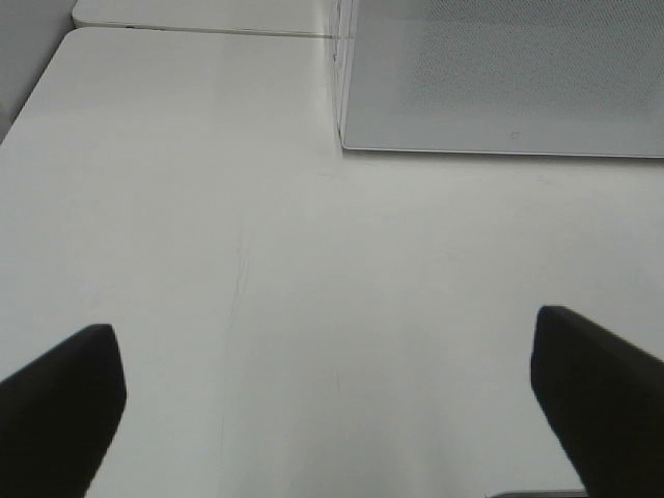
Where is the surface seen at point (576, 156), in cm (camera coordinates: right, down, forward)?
(25.8, -7.4, 54.0)

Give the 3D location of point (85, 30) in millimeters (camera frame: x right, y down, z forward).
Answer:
(-311, -249, 659)

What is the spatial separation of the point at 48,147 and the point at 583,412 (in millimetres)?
543

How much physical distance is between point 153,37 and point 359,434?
547 mm

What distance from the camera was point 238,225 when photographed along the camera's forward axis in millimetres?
465

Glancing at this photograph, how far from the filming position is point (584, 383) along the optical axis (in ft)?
0.33

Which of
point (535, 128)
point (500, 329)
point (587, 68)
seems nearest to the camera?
point (500, 329)

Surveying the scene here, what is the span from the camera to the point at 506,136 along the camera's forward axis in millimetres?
514

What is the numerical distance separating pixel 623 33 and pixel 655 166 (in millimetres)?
182

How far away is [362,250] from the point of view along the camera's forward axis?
1.494 ft

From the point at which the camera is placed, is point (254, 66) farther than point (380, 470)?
Yes

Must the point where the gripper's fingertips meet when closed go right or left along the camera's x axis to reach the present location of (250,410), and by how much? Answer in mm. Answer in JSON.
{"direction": "left", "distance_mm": 55}

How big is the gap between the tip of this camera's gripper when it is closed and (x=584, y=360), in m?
0.05

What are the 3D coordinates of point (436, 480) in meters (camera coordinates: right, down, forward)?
(0.069, 0.166, 0.336)

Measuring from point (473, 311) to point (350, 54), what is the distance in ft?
0.79

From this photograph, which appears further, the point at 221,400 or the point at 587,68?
the point at 587,68

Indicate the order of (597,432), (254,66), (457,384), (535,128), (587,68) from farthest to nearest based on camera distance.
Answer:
(254,66), (535,128), (587,68), (457,384), (597,432)

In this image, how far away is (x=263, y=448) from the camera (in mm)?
342

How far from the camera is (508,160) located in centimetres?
54.2

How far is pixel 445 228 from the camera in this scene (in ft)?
1.56

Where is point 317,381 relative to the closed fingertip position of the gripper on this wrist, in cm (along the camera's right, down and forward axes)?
(-0.9, 8.1, 25.4)

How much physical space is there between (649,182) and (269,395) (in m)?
0.44

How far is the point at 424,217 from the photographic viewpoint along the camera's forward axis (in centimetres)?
48.3

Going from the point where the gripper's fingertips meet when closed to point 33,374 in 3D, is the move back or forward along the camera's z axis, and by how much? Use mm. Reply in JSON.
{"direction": "back", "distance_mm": 27}

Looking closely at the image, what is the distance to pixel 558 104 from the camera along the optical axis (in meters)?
0.48

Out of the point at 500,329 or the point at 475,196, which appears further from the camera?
the point at 475,196

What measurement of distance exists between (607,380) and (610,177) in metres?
0.51
